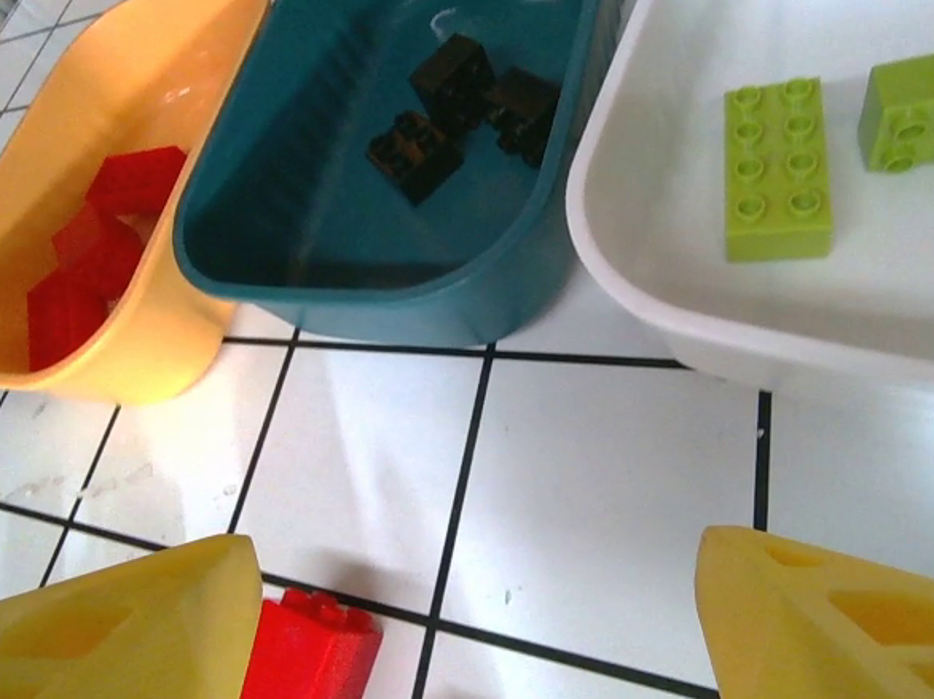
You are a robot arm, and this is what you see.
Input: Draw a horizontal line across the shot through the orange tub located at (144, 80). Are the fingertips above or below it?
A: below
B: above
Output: A
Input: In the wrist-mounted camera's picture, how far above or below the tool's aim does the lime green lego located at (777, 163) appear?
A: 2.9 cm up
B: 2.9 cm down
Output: A
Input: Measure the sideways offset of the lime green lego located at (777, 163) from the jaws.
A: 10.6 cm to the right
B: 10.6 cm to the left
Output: A
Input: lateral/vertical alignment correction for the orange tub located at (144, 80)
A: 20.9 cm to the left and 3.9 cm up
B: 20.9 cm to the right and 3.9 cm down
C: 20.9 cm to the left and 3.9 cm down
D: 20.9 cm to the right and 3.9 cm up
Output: A
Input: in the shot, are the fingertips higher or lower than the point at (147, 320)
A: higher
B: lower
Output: B
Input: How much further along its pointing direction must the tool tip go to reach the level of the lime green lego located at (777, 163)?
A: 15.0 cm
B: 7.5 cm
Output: A
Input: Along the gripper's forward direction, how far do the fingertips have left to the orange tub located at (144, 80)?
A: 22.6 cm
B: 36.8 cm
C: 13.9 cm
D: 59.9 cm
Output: B
